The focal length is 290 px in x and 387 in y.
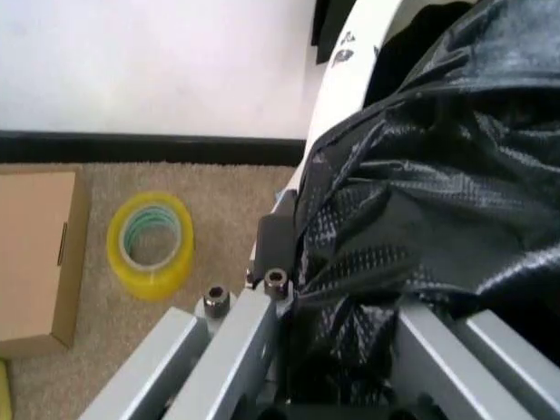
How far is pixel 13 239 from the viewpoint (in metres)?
0.38

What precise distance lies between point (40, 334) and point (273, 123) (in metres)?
0.40

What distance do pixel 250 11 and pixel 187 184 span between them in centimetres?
25.3

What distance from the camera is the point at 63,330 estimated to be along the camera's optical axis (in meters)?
0.37

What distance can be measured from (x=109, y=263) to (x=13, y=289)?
0.375 ft

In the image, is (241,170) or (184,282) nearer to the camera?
(184,282)

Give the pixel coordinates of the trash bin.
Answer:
(350, 52)

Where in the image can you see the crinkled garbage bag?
[423, 207]

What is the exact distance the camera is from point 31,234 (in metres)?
0.38

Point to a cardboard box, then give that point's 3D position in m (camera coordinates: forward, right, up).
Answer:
[28,251], at (0.373, -0.325, -0.040)

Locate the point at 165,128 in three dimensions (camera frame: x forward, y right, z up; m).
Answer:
(0.500, -0.195, 0.105)

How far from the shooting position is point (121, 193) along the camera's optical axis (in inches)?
19.67

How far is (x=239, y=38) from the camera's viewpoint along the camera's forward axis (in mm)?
415

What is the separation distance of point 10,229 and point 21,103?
14.8cm

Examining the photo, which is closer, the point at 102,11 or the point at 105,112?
the point at 102,11

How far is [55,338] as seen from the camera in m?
0.35

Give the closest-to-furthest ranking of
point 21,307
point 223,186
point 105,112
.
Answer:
point 21,307 → point 105,112 → point 223,186

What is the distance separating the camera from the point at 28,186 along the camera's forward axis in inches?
16.17

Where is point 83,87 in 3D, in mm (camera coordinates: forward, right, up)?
(424, -287, 135)

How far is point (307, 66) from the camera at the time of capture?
466 millimetres
